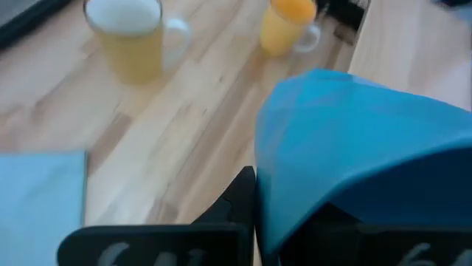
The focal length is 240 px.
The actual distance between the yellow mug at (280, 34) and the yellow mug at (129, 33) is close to 26.2 cm.
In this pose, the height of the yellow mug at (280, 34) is 10.0 cm.
